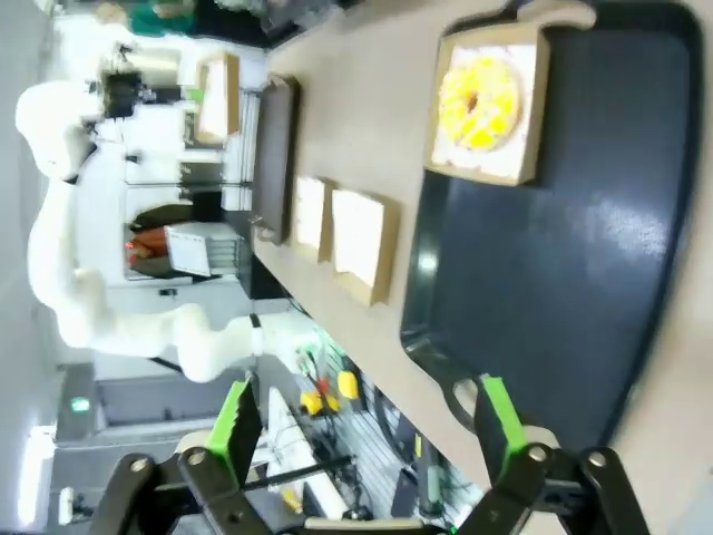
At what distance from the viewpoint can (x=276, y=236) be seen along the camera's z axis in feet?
3.06

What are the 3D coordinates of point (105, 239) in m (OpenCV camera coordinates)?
(-2.600, -0.387, 3.596)

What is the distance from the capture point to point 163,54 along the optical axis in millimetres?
3329

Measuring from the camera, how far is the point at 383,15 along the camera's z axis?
521 millimetres

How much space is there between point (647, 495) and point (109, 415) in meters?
5.20

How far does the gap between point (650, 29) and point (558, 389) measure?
0.31 meters

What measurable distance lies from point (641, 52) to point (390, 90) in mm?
359

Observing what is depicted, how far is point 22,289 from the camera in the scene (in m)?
2.76

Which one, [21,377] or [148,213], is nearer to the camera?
[21,377]

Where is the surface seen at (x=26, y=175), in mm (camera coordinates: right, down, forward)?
(-3120, -951, 2799)

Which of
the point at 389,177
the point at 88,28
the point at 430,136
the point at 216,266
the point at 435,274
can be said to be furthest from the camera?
the point at 88,28

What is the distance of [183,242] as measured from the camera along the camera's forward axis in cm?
204.8

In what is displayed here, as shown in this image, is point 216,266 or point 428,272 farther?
point 216,266

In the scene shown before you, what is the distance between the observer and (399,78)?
1.650 ft

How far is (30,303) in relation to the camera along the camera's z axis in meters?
2.92

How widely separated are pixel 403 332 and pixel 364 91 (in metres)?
0.37

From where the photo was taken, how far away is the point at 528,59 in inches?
11.88

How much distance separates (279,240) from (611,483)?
878 millimetres

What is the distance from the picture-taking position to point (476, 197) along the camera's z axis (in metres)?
0.40

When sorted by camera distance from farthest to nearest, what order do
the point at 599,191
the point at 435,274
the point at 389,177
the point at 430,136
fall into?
1. the point at 389,177
2. the point at 435,274
3. the point at 430,136
4. the point at 599,191

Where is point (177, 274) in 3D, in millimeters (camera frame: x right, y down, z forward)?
(-1877, -20, 3937)

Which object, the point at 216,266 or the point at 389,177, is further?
the point at 216,266

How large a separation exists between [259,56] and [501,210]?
13.456 ft
